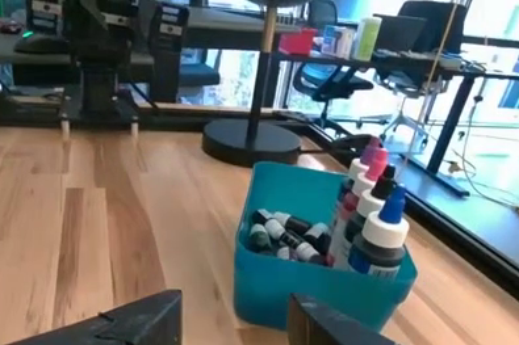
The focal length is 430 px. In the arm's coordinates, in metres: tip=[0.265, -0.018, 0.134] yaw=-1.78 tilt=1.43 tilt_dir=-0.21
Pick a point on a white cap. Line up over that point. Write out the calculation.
White cap: pixel (385, 234)
Going straight down, the gripper lands: below the image
Error right in the image ≈ 0.113 m
Error up in the image ≈ 0.159 m
Image right, in the arm's axes = (cos(yaw), sin(yaw)) = (cos(-1.78), sin(-1.78)) = (-0.208, -0.978)
Image up, in the arm's axes = (-sin(yaw), cos(yaw)) = (0.978, -0.208)
Move = error right × image right + error up × image up = 0.113 × (-0.208, -0.978) + 0.159 × (0.978, -0.208) = (0.132, -0.144) m
New position = tip + move = (0.265, -0.018) + (0.132, -0.144) = (0.397, -0.162) m
Distance to move = √(0.132² + (-0.144)²) = 0.195 m
Lined up before moving (within 0.02 m)? 0.195 ≥ 0.02, so no
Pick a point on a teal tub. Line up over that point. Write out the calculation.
Teal tub: pixel (292, 189)
Going straight down, the gripper lands: below the image
Error right in the image ≈ 0.091 m
Error up in the image ≈ 0.332 m
Image right, in the arm's axes = (cos(yaw), sin(yaw)) = (cos(-1.78), sin(-1.78)) = (-0.208, -0.978)
Image up, in the arm's axes = (-sin(yaw), cos(yaw)) = (0.978, -0.208)
Move = error right × image right + error up × image up = 0.091 × (-0.208, -0.978) + 0.332 × (0.978, -0.208) = (0.306, -0.158) m
New position = tip + move = (0.265, -0.018) + (0.306, -0.158) = (0.571, -0.176) m
Distance to move = √(0.306² + (-0.158)²) = 0.344 m
Lined up before moving (within 0.02 m)? 0.344 ≥ 0.02, so no
